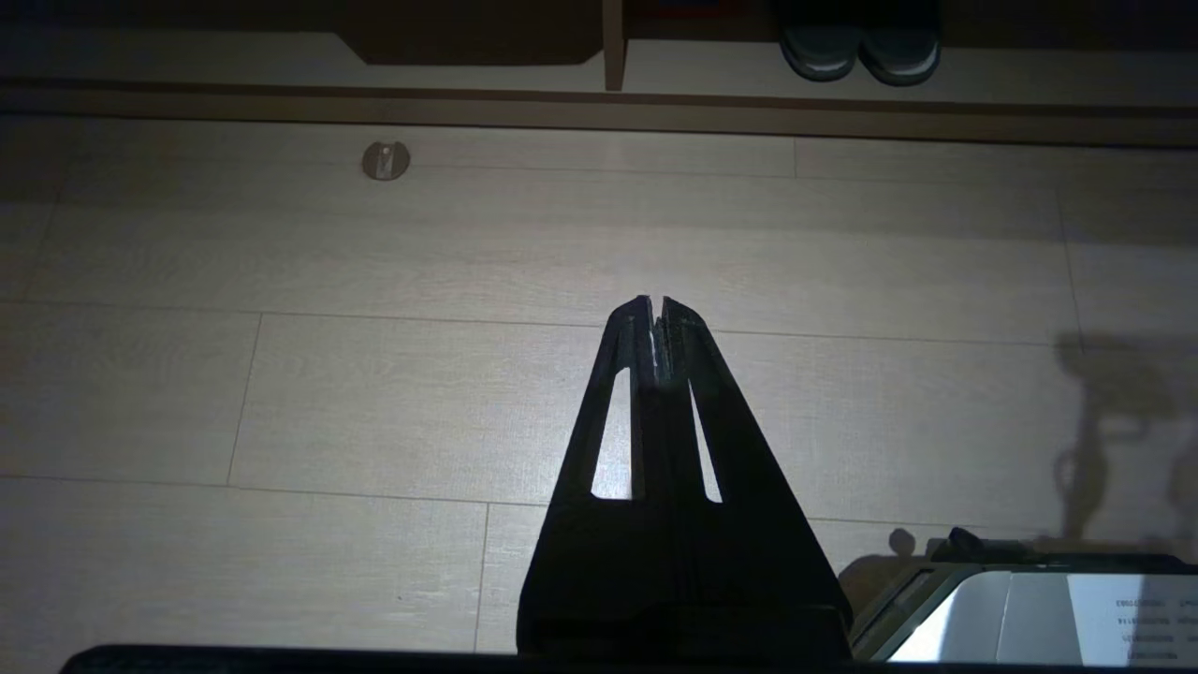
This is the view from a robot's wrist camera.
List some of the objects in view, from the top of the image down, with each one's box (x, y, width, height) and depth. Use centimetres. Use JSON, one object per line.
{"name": "black slipper", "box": [860, 0, 81, 86], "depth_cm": 64.6}
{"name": "black slipper", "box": [775, 0, 87, 81], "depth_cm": 65.2}
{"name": "brown round door stopper", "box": [362, 141, 49, 40], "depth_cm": 74.7}

